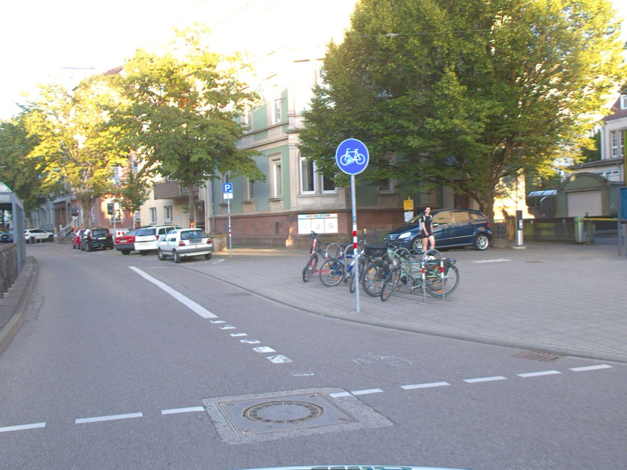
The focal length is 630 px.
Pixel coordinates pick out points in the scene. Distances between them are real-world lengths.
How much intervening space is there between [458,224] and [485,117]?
3.94 meters

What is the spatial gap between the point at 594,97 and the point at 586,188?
17.5 metres

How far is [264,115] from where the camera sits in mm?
36345

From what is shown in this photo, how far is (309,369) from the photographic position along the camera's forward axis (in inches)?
280

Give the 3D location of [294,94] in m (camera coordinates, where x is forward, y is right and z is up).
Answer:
(32.16, -0.96, 6.80)

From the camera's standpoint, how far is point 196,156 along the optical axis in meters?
30.7

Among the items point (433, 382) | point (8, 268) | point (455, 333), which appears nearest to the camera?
point (433, 382)

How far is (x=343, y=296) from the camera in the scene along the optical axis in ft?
44.7

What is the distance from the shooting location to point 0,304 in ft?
41.0

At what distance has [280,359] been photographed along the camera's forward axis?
7650mm

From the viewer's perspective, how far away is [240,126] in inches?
1448

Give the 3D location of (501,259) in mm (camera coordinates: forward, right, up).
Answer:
(20084, 5999, -748)

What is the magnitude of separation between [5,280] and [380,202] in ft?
74.8

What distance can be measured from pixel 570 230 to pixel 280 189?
15.7 meters

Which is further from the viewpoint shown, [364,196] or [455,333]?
[364,196]

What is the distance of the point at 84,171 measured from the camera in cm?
5935

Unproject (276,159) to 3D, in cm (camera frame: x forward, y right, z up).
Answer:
(3532, -209, 402)

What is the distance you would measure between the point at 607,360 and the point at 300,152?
1015 inches

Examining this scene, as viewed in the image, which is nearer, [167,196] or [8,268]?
[8,268]

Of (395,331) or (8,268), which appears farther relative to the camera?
(8,268)

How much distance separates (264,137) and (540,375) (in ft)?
102

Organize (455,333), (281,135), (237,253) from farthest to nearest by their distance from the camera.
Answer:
(281,135) → (237,253) → (455,333)

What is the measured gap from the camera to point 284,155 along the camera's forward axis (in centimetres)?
3461
